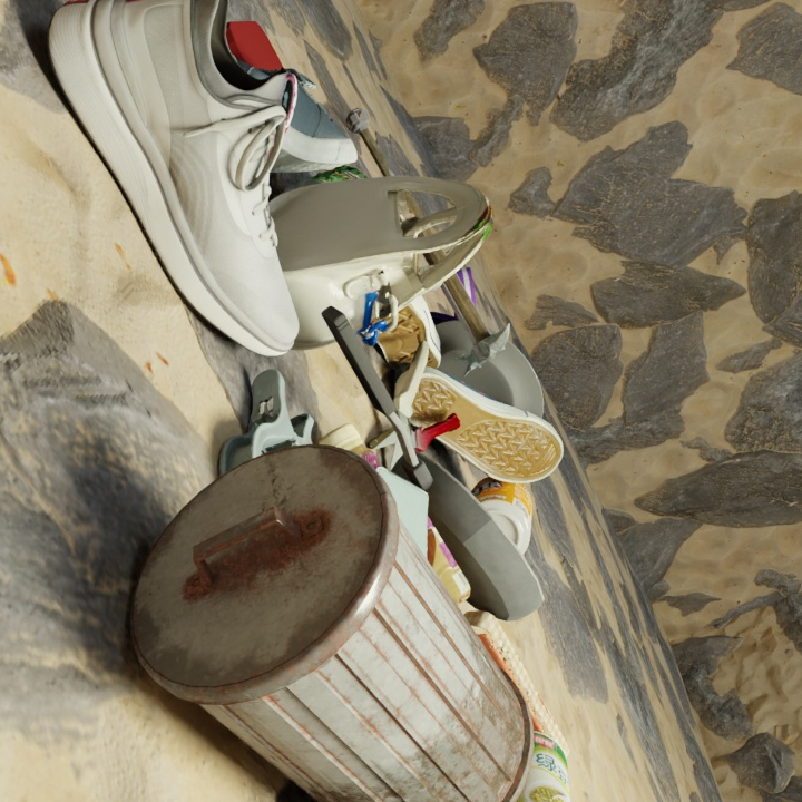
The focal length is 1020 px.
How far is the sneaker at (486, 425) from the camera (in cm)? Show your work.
Edge pixels: (413, 396), (561, 462)
Real size across the view ≈ 18.8 cm
Size in pixels = √((561 − 413)² + (462 − 396)²) = 162 px
Distance from the camera = focal length × real size ÷ size in pixels = 1020 × 18.8 ÷ 162 = 118.4 cm
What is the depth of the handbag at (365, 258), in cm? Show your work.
Edge pixels: (271, 216), (491, 216)
Real size across the view ≈ 18.1 cm
Size in pixels = 491 − 271 = 220 px
Distance from the camera = focal length × real size ÷ size in pixels = 1020 × 18.1 ÷ 220 = 83.9 cm
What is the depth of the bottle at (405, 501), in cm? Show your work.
Edge pixels: (332, 429), (470, 594)
Real size across the view ≈ 16.9 cm
Size in pixels = √((470 − 332)² + (594 − 429)²) = 215 px
Distance from the camera = focal length × real size ÷ size in pixels = 1020 × 16.9 ÷ 215 = 80.2 cm
